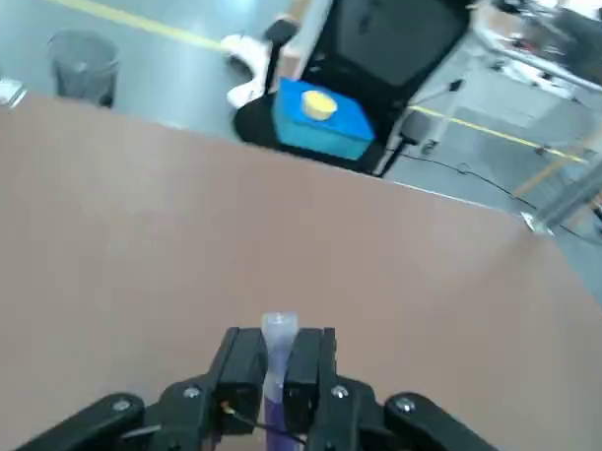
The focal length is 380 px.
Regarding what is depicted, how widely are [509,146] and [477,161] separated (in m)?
0.635

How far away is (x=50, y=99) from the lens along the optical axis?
62.3 cm

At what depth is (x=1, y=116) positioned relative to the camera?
567 mm

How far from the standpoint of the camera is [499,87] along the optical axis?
2384 mm

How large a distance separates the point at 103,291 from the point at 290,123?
89.9 centimetres

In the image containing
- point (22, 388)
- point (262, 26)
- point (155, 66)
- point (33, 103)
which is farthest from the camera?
point (262, 26)

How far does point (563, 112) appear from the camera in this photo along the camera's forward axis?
3077mm

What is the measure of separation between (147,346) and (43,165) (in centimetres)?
31.1

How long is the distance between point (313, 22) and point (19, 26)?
159.7 centimetres

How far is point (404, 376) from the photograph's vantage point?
52.5 cm

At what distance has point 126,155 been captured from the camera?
23.81 inches

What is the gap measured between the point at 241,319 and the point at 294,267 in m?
0.123

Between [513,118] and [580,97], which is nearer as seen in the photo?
[513,118]

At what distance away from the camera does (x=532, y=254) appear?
834mm

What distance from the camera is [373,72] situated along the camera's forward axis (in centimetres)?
144.6

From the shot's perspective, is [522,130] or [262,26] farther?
[522,130]

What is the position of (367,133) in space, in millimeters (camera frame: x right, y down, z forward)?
(228, -318, 1319)

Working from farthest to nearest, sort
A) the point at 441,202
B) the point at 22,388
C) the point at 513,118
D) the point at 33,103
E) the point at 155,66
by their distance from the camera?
the point at 513,118 > the point at 155,66 > the point at 441,202 > the point at 33,103 > the point at 22,388

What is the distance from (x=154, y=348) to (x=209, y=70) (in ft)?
7.133

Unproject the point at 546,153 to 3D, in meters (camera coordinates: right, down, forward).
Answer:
(2.175, -0.643, 3.348)

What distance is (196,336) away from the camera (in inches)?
18.12

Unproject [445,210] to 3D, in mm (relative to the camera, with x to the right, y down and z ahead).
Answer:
(314, -33, 825)
